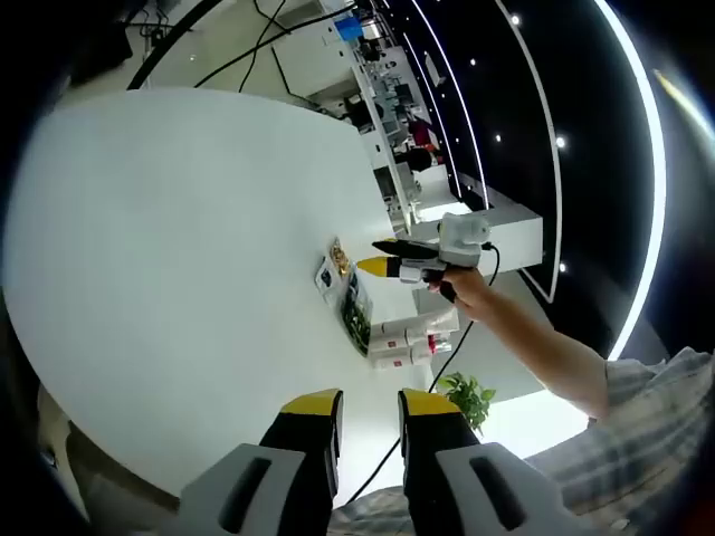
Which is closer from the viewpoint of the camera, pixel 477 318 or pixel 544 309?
pixel 477 318

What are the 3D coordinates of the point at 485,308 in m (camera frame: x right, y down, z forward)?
(0.173, 0.038, 0.318)

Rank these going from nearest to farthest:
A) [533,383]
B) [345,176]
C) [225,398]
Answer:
[225,398]
[345,176]
[533,383]

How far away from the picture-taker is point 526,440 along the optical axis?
1584mm

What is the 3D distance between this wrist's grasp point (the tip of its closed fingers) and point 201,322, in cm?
12.2

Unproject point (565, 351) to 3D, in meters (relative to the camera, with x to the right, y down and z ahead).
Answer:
(0.289, 0.100, 0.244)

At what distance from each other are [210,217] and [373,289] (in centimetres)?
46.3

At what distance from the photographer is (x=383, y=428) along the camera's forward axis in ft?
1.450

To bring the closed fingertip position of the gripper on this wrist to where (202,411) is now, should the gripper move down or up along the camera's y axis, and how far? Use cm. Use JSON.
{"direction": "down", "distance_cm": 3.9}

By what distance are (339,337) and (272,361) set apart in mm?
159

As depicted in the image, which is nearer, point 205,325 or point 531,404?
point 205,325

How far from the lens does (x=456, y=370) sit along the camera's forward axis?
101.67 inches

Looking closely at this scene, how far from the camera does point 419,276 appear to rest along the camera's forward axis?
34.4 centimetres

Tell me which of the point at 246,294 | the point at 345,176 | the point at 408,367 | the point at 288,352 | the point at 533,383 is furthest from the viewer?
the point at 533,383

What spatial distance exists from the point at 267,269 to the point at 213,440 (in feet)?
0.566

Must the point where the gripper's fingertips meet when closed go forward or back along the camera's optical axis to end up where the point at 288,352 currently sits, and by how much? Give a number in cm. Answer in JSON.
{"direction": "forward", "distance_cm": 10.9}

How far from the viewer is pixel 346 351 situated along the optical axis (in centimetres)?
37.3

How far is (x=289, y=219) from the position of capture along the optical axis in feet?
0.944

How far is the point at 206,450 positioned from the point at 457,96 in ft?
19.111

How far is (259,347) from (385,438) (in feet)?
1.308

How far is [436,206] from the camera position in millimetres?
5958

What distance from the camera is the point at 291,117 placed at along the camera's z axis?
323mm

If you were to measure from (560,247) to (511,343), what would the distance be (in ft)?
9.675

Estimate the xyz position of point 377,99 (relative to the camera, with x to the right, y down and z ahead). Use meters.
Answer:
(0.131, -2.719, 2.734)

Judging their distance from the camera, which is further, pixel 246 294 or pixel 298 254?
pixel 298 254

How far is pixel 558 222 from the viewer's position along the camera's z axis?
6.793 feet

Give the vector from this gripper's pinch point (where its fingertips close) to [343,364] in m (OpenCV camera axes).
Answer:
(-0.036, 0.076, 0.225)
